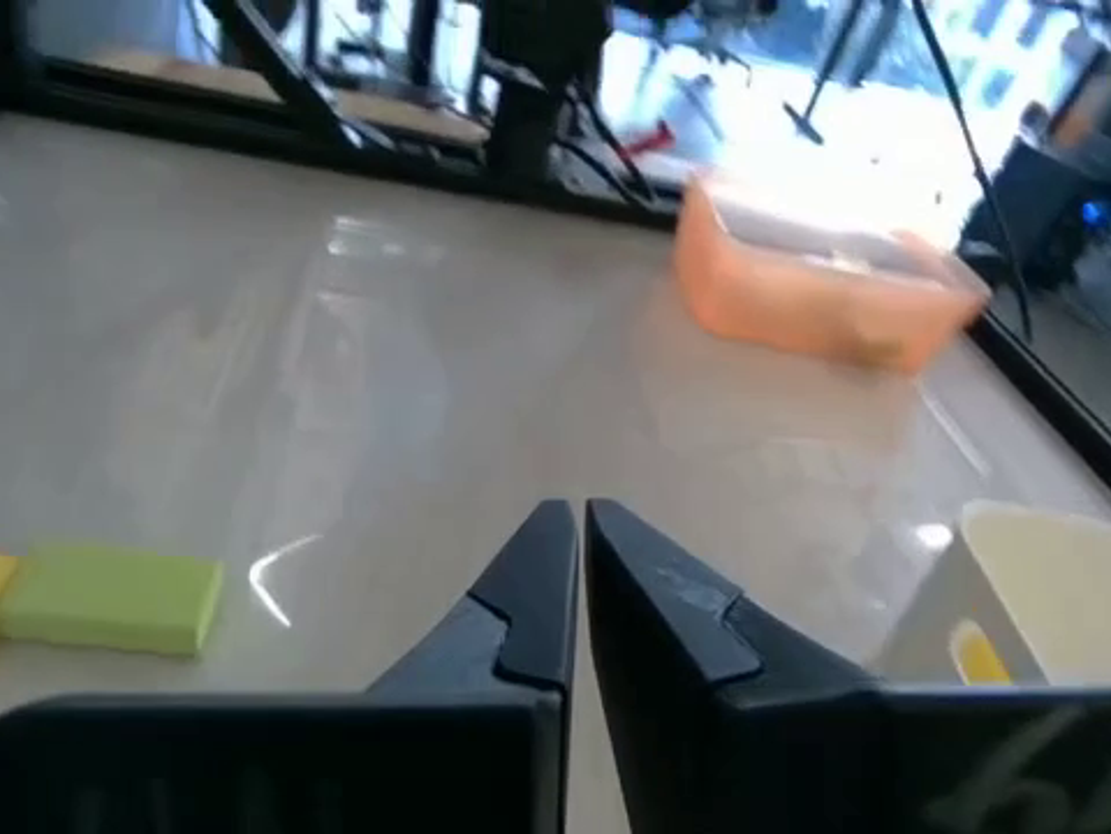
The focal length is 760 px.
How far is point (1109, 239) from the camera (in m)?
3.095
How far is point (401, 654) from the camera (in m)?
0.261
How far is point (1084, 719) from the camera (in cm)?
3.6
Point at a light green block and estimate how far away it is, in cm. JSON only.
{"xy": [98, 594], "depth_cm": 23.7}
